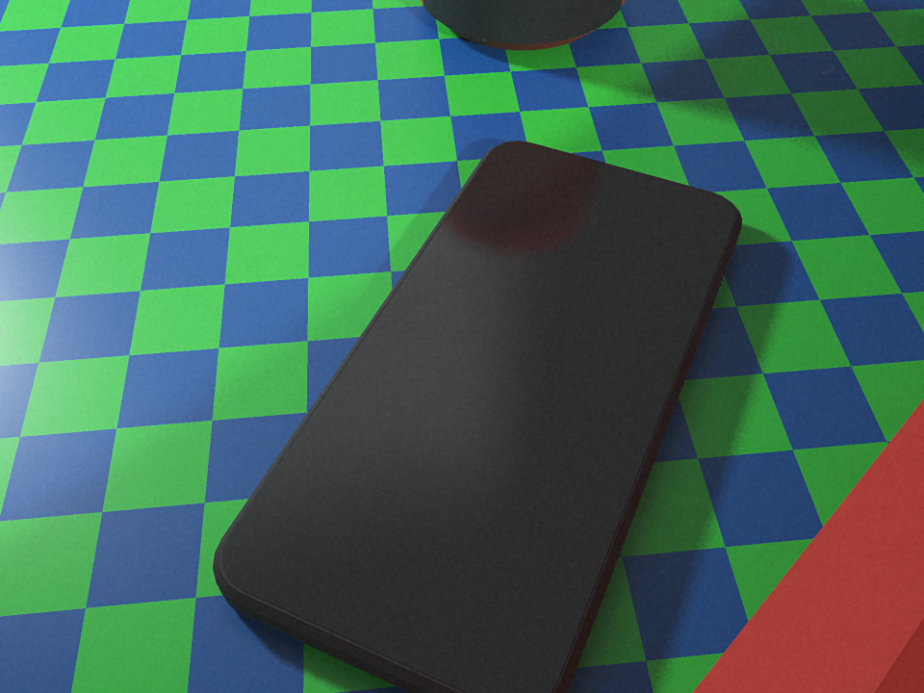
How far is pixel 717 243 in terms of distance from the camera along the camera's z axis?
217 mm

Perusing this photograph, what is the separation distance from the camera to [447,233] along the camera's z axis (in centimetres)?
22.0

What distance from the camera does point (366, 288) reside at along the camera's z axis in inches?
8.65

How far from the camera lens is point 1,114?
0.265 meters

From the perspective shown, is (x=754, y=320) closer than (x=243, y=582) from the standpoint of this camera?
No

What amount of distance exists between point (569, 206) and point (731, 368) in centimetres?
5.6

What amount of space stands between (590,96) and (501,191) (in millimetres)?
59

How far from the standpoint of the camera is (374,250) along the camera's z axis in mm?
228

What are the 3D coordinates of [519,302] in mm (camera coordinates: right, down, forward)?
(13, -10, 205)

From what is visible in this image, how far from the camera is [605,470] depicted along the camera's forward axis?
17.7 centimetres

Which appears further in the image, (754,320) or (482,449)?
(754,320)

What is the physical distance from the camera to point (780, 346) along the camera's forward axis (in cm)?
20.7

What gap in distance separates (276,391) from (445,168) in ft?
0.274

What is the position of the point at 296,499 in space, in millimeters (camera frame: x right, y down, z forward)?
(-32, 29, 174)

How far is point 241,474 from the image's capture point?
187 millimetres

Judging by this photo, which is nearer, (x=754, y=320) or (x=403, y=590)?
(x=403, y=590)

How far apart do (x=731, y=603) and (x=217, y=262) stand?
0.467 feet

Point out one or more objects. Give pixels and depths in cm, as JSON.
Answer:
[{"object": "phone", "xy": [489, 430], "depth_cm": 18.3}]
